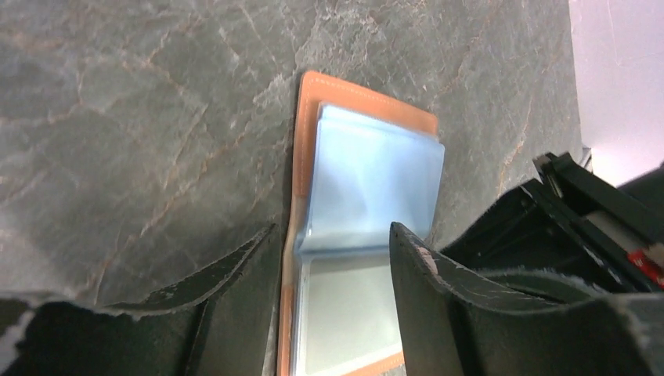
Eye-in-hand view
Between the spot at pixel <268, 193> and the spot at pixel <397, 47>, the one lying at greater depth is the spot at pixel <397, 47>.
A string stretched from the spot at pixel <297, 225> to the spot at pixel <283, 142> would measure thirty-nine millimetres.
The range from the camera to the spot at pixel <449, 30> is two hundred fifty-two millimetres.
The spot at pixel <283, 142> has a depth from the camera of one hundred fifty-six millimetres.
